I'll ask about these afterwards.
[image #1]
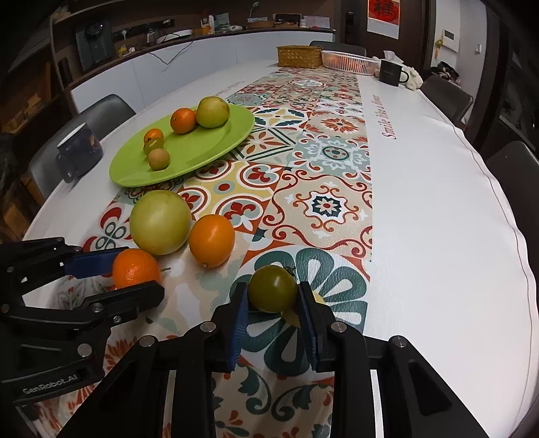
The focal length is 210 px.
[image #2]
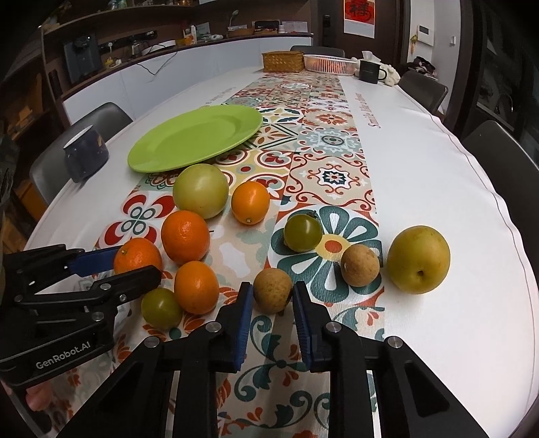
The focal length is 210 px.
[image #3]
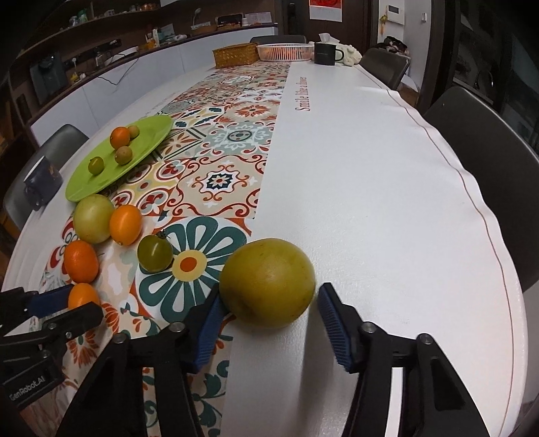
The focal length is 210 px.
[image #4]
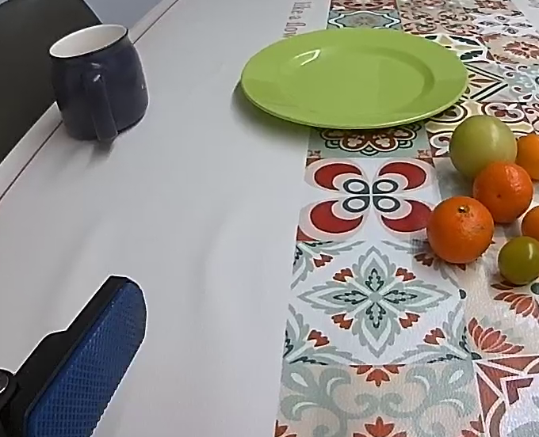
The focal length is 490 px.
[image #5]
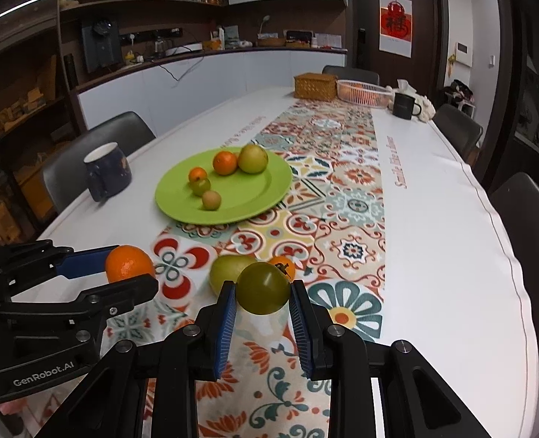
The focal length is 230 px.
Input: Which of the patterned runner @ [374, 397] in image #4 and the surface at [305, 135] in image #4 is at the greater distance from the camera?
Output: surface at [305, 135] in image #4
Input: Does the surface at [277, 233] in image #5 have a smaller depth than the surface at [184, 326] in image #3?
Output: no
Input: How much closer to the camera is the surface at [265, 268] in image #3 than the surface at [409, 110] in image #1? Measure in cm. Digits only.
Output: 26.4
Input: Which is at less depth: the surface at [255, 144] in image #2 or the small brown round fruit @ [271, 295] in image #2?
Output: small brown round fruit @ [271, 295] in image #2
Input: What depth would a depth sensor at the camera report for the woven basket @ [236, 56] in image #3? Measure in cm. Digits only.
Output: 60.1
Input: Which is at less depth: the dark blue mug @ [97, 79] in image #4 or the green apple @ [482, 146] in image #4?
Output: green apple
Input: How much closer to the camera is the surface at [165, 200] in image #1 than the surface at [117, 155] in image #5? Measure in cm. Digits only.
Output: 21.6
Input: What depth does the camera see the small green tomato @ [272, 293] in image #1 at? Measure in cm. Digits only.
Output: 10.5
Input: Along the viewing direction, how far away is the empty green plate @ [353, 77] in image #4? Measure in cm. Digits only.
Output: 46.3
